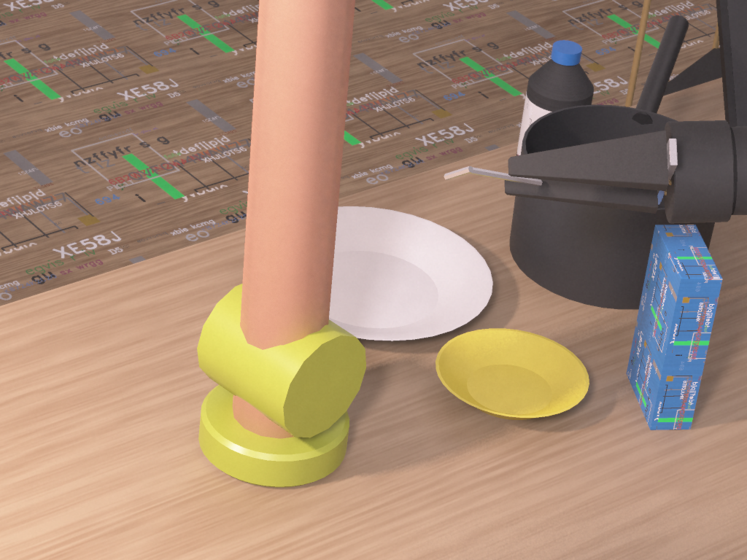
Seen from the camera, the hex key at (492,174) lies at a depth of 2.12 metres.
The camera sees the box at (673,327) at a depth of 2.35 metres.
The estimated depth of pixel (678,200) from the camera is 2.10 metres.
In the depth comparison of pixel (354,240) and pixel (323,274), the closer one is pixel (323,274).
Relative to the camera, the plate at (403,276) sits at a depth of 2.58 metres.
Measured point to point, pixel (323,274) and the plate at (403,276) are 0.38 metres apart.
